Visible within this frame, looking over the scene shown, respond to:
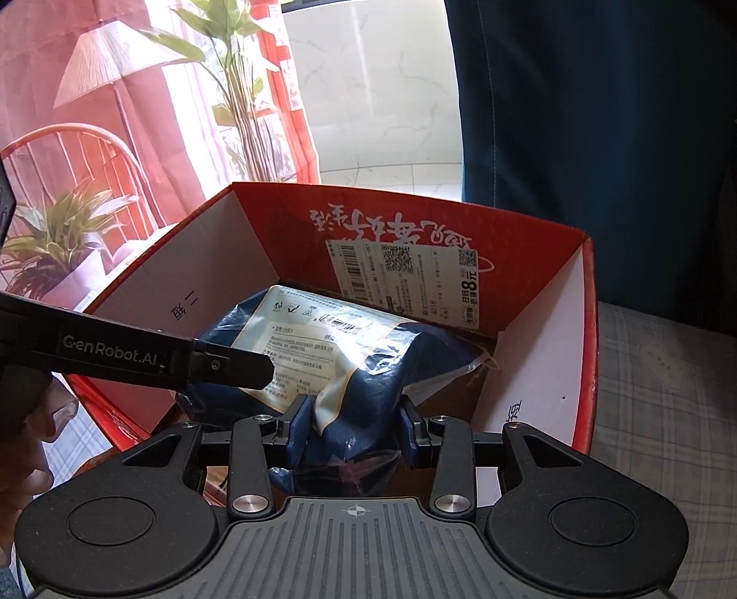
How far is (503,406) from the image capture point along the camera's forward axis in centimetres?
18.3

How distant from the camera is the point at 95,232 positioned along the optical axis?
45.5 centimetres

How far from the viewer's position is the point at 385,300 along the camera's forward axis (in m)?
0.298

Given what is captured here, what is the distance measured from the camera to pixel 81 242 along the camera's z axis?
435mm

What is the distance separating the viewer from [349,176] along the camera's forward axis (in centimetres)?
180.2

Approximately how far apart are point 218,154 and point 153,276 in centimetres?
53.0

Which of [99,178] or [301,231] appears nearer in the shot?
[301,231]

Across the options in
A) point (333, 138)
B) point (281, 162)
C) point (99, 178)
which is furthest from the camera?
point (333, 138)

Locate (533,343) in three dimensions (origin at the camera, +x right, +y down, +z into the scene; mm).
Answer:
(110, 13, 188)

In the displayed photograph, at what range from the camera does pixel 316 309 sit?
0.166 metres

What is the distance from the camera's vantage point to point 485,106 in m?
0.247

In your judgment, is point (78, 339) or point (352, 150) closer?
point (78, 339)

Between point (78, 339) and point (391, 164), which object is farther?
point (391, 164)

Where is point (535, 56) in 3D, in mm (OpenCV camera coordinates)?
(152, -220, 190)

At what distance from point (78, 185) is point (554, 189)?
66.1cm

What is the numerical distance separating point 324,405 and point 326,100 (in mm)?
1924

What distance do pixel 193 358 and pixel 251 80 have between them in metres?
0.785

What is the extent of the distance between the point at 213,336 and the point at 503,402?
170mm

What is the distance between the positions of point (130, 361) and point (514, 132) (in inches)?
12.93

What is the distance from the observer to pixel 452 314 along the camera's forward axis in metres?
0.271

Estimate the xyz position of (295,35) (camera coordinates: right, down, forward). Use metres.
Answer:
(-0.296, -1.506, 1.321)

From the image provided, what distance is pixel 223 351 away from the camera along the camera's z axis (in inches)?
5.53

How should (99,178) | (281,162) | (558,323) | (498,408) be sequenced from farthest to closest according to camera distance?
1. (281,162)
2. (99,178)
3. (498,408)
4. (558,323)
